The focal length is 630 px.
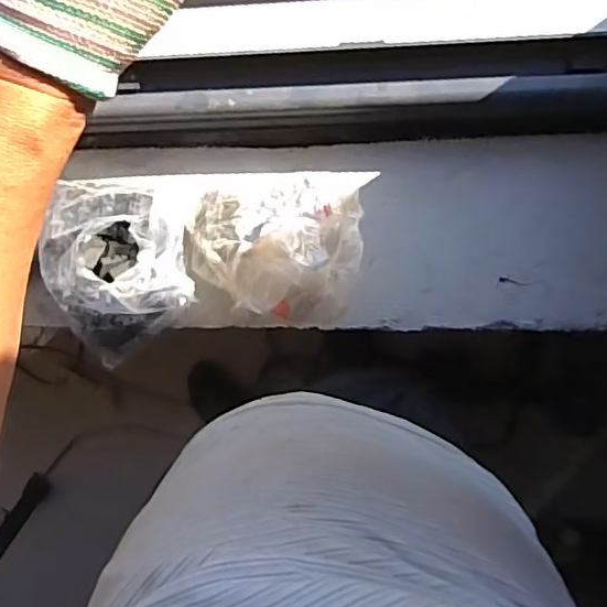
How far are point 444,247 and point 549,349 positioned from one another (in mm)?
769

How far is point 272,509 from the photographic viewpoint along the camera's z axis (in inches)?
14.09

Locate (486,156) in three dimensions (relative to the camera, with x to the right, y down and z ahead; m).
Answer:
(0.189, -0.154, 0.674)

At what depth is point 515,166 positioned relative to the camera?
2.203ft

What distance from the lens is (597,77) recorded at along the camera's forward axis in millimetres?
616

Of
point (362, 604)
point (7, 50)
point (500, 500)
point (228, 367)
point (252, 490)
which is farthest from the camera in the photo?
point (228, 367)

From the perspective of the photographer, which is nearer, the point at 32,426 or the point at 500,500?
the point at 500,500

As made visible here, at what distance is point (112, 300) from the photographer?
609 millimetres

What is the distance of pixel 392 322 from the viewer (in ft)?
2.267

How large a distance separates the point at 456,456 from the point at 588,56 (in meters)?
0.390

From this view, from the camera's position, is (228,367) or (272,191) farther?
(228,367)

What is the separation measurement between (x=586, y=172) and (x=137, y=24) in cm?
57.5

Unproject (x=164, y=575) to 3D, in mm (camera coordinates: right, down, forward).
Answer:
(-73, 141, 326)

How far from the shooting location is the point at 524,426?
1.382 m

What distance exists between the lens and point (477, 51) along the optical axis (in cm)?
62.6

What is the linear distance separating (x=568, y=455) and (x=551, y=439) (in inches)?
1.89

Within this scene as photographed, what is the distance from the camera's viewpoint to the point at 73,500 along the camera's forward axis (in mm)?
1521

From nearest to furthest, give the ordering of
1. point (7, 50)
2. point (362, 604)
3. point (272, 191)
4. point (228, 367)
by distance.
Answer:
point (7, 50)
point (362, 604)
point (272, 191)
point (228, 367)

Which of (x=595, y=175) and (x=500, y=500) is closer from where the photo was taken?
(x=500, y=500)

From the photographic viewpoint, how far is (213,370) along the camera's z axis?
4.731ft

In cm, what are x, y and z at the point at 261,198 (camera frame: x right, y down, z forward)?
(-4.3, -10.6, 63.2)

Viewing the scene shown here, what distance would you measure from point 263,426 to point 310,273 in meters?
0.174

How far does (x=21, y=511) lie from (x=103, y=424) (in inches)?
10.64
